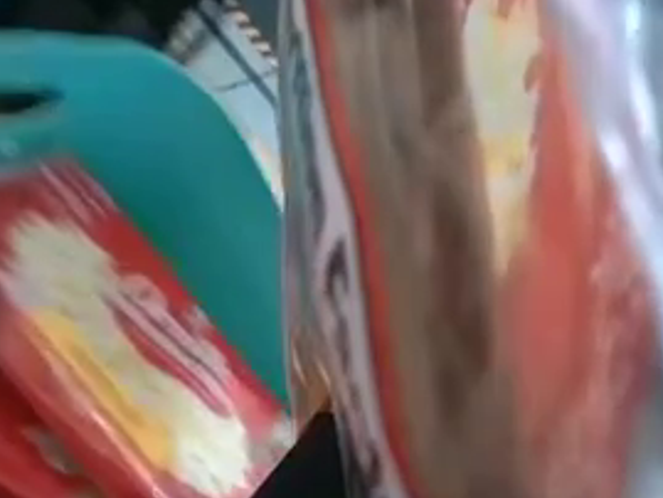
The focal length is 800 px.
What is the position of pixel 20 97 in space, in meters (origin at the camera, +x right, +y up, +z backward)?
(-0.108, 0.052, -0.277)

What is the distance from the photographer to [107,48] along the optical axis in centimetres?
27.7

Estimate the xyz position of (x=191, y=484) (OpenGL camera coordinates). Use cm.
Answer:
(-4.5, -7.6, -24.9)

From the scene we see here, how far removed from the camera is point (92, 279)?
0.873 ft

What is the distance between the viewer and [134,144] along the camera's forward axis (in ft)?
1.05

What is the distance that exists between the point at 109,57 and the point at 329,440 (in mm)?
223

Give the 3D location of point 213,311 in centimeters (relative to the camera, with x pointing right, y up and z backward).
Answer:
(-5.1, -2.7, -34.0)

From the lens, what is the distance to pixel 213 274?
13.38 inches

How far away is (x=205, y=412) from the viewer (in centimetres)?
27.3

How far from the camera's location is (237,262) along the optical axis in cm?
33.6

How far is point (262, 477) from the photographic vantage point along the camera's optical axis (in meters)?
0.28

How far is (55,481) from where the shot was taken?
22.4cm

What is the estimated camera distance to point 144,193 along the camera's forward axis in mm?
333
